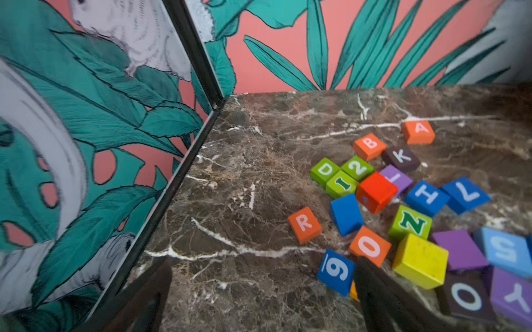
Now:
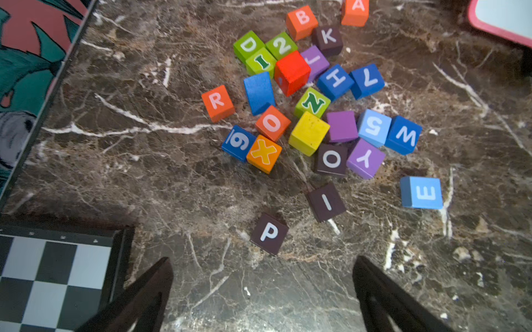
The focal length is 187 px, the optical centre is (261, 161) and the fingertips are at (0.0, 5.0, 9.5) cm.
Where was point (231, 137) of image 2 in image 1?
[326, 263]
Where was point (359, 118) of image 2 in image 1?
[476, 238]
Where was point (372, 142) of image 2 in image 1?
[515, 272]
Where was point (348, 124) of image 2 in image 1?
[467, 246]
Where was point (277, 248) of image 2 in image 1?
out of view
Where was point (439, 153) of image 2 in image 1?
out of view
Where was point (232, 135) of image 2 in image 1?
[327, 261]
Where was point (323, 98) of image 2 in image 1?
[422, 217]
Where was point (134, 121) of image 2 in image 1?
[223, 243]
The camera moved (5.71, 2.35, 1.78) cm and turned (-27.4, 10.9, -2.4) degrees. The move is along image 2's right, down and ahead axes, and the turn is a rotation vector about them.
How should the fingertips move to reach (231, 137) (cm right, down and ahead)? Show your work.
Match in image 1: (326, 263)
Lens distortion: small
With the camera's turn undone = (326, 263) rotated by (27.4, -10.9, 2.4) degrees = (280, 164)
Disparity in x = 280 − 231 = 49 px
Pixels from centre = 280 − 261 = 19 px
Depth = (focal length × move right − pixels from centre × move ahead) ÷ disparity = (187 × 5.71 − 19 × 1.78) ÷ 49 = (1067.77 − 33.82) ÷ 49 = 1033.95 ÷ 49 = 21.1 cm
Right of the camera ≈ -3.4 cm
Down from the camera ≈ -2.5 cm
Offset = (right, down, depth) − fingertips = (-3.4, -2.5, 21.1) − (0.0, 5.0, 9.5) = (-3.4, -7.5, 11.6) cm
Between the fingers? no
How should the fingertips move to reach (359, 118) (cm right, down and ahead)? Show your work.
Match in image 1: (476, 238)
Lens distortion: small
With the camera's turn undone = (476, 238) rotated by (27.4, -10.9, 2.4) degrees = (396, 146)
Disparity in x = 396 − 359 = 37 px
Pixels from centre = 396 − 261 = 135 px
Depth = (focal length × move right − pixels from centre × move ahead) ÷ disparity = (187 × 5.71 − 135 × 1.78) ÷ 37 = (1067.77 − 240.3) ÷ 37 = 827.47 ÷ 37 = 22.4 cm
Right of the camera ≈ 11.8 cm
Down from the camera ≈ -4.8 cm
Offset = (right, down, depth) − fingertips = (11.8, -4.8, 22.4) − (0.0, 5.0, 9.5) = (11.8, -9.8, 12.9) cm
Between the fingers? no
